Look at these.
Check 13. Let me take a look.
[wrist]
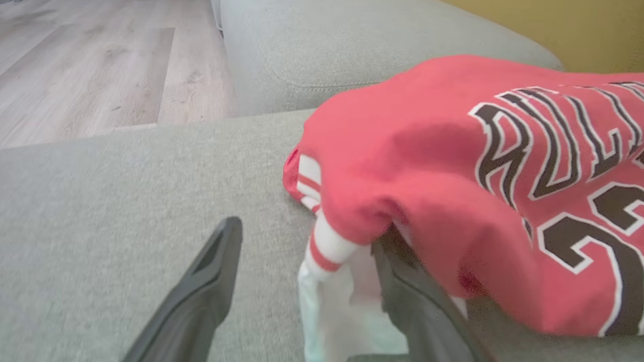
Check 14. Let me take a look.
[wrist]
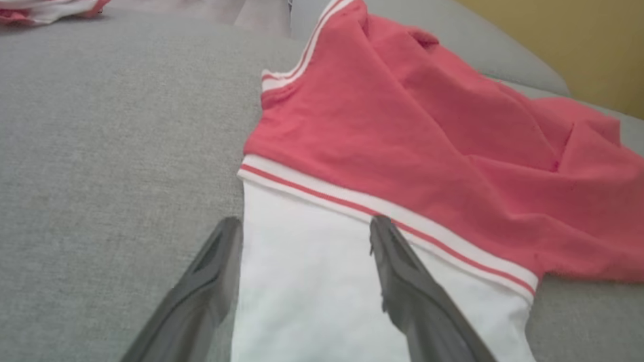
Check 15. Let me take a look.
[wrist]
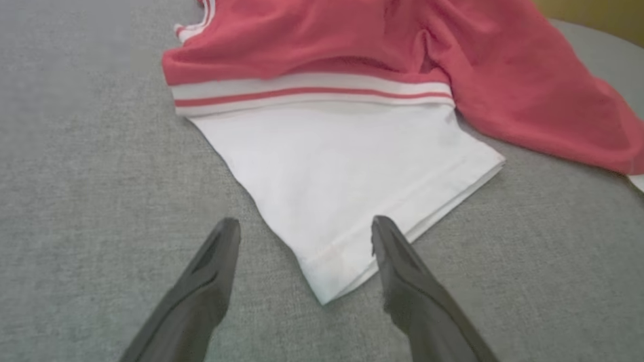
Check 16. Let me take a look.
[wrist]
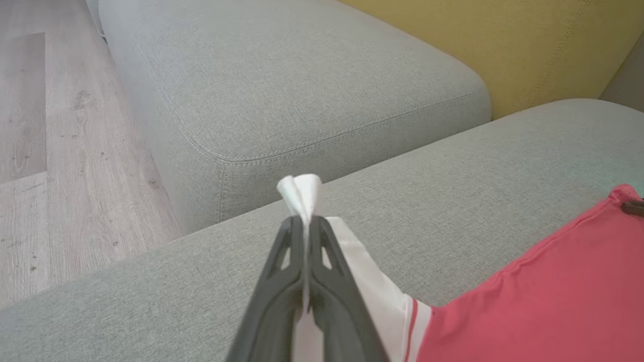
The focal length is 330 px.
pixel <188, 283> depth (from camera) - 23.4 centimeters.
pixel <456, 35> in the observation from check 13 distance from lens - 60.4 centimeters.
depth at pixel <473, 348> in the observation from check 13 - 6.4 centimeters.
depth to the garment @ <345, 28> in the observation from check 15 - 17.8 centimeters.
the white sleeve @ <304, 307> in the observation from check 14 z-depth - 13.8 centimeters.
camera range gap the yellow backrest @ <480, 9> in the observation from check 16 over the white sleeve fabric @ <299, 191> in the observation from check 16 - 52.4 centimeters.
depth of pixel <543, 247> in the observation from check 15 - 16.8 centimeters.
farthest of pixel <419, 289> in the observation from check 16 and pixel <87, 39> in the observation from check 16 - Pixel <87, 39> in the observation from check 16.
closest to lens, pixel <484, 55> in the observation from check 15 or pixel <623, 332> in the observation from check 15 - Pixel <623, 332> in the observation from check 15.
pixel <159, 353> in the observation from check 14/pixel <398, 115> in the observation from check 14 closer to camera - Pixel <159, 353> in the observation from check 14.
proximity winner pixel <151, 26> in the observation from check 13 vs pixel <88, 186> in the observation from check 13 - Pixel <88, 186> in the observation from check 13.
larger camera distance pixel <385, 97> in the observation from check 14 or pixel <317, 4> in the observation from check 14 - Pixel <317, 4> in the observation from check 14.
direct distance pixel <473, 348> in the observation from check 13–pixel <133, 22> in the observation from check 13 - 255.8 centimeters.
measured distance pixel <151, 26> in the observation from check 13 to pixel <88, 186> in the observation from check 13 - 216.2 centimeters.
